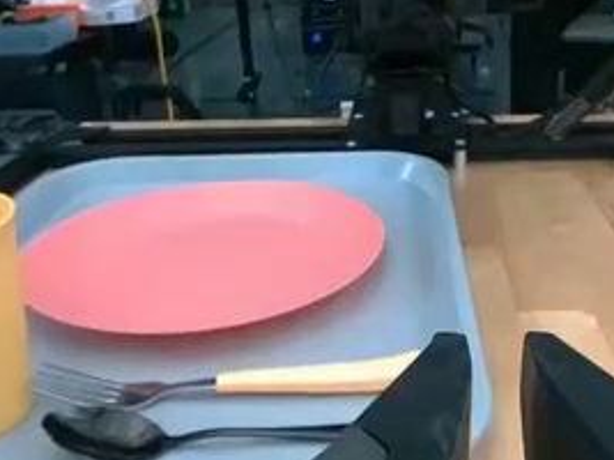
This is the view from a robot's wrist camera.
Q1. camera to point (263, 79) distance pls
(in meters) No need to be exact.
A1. 3.43 meters.

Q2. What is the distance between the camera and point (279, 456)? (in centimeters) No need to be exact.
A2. 36 centimeters.

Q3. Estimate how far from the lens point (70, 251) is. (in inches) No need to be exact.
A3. 22 inches.

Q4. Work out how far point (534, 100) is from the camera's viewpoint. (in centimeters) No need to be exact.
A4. 115 centimeters.

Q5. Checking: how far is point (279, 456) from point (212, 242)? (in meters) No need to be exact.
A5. 0.24 meters.

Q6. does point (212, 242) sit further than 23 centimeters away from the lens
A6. Yes.

